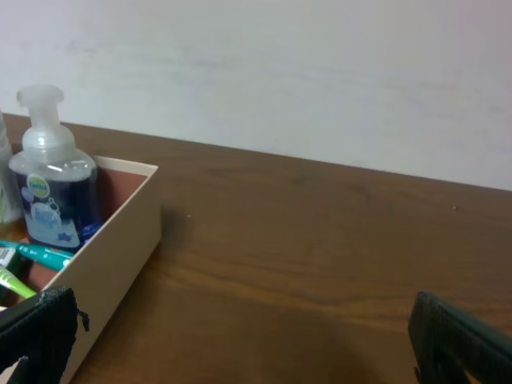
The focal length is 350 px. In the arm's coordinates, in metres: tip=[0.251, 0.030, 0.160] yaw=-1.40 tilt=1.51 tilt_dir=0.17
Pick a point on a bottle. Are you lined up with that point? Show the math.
Bottle: pixel (53, 170)
Going straight down, the gripper lands: below the picture
Gap right in the picture: about -0.157 m
Gap up in the picture: about 0.198 m
Picture right, in the arm's axes = (cos(yaw), sin(yaw)) = (cos(-1.40), sin(-1.40)) = (0.170, -0.985)
Picture up, in the arm's axes = (-sin(yaw), cos(yaw)) = (0.985, 0.170)
Move = gap right * picture right + gap up * picture up = -0.157 * (0.170, -0.985) + 0.198 * (0.985, 0.170) = (0.168, 0.188) m
Target = tip + move = (0.251, 0.030) + (0.168, 0.188) = (0.419, 0.218) m
Distance to move = sqrt(0.168^2 + 0.188^2) = 0.252 m
Lined up (within 0.02 m)? 0.252 >= 0.02, so no
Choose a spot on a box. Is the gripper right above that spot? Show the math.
Box: pixel (100, 272)
Going straight down, the gripper lands: below the picture
Gap right in the picture: about -0.100 m
Gap up in the picture: about 0.131 m
Picture right, in the arm's axes = (cos(yaw), sin(yaw)) = (cos(-1.40), sin(-1.40)) = (0.170, -0.985)
Picture up, in the arm's axes = (-sin(yaw), cos(yaw)) = (0.985, 0.170)
Move = gap right * picture right + gap up * picture up = -0.100 * (0.170, -0.985) + 0.131 * (0.985, 0.170) = (0.112, 0.121) m
Target = tip + move = (0.251, 0.030) + (0.112, 0.121) = (0.363, 0.151) m
Distance to move = sqrt(0.112^2 + 0.121^2) = 0.165 m
Lined up (within 0.02 m)? 0.165 >= 0.02, so no
